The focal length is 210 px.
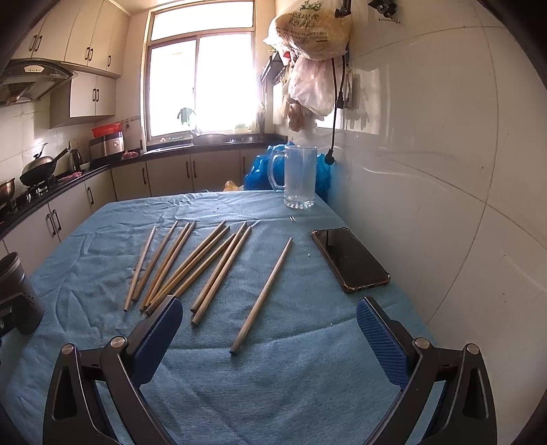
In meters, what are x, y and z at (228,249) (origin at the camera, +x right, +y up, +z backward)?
(-0.068, -0.020, -0.339)

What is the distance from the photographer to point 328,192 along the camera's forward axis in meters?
0.79

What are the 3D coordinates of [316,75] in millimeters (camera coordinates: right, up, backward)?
(168, 578, -577)

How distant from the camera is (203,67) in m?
1.50

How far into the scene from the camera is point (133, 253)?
323 mm

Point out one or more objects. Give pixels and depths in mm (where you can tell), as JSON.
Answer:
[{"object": "glass mug", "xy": [299, 176]}, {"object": "phone", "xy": [350, 258], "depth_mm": 312}]

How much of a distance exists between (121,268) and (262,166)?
65.4 cm

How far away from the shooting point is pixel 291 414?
126 millimetres

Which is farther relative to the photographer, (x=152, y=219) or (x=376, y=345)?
(x=152, y=219)

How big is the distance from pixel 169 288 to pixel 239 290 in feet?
0.31

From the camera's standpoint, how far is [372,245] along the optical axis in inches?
20.13

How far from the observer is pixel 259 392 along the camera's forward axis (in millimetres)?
146

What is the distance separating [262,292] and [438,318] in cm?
33.5

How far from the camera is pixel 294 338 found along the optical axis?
0.656ft

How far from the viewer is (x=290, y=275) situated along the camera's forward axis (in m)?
0.29

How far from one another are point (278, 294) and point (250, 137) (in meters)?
1.85

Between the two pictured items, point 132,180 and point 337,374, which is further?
point 132,180

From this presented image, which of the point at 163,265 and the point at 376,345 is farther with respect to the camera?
the point at 163,265
